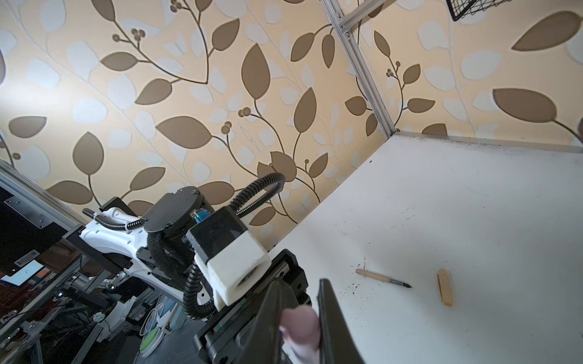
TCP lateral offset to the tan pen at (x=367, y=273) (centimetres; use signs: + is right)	15.9
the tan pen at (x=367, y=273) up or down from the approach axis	down
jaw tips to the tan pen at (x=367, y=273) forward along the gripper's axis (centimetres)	25.5
